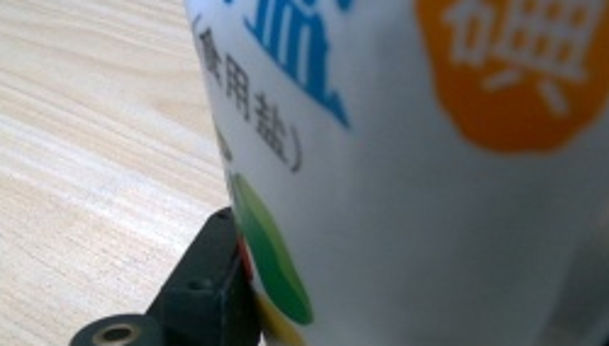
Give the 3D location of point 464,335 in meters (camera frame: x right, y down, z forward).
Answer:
(0.017, 0.018, 0.055)

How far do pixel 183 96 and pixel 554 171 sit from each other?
0.601 ft

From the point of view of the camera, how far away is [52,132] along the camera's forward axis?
192mm

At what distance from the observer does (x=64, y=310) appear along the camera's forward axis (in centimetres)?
14.3

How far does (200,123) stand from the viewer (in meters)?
0.198

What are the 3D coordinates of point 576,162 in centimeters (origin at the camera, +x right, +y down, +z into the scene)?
(2.1, -0.1, 3.9)

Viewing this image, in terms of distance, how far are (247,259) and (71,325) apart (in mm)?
88

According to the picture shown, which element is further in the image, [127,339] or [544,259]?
[127,339]

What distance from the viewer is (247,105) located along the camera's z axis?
53 millimetres

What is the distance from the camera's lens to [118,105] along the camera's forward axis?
20.4 centimetres

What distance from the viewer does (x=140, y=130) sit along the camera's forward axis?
195mm

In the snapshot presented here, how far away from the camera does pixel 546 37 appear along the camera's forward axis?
1.40 inches

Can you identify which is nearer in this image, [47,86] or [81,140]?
[81,140]

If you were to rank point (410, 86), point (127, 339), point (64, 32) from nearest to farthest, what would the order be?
point (410, 86)
point (127, 339)
point (64, 32)

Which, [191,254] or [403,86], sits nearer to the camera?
[403,86]

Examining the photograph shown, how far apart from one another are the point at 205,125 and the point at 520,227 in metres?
0.163

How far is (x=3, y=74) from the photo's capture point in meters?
0.216

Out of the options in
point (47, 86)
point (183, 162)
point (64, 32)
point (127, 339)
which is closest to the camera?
point (127, 339)

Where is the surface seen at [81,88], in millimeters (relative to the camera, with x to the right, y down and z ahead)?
(-84, -32, 210)

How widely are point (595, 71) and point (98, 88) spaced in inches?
7.96

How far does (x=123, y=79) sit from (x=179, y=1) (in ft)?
0.211

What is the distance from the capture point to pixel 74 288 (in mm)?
148

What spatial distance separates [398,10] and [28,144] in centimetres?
18.1
